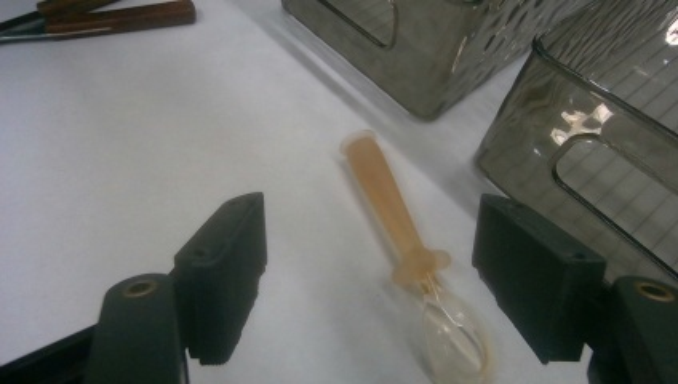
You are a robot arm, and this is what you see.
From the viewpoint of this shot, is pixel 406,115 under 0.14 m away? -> No.
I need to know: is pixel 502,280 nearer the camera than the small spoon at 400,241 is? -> Yes.
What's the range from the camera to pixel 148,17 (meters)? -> 0.239 m.
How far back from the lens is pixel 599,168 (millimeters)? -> 190 mm.
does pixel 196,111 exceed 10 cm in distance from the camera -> Yes.
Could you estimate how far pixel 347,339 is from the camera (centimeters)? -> 14.9 cm.
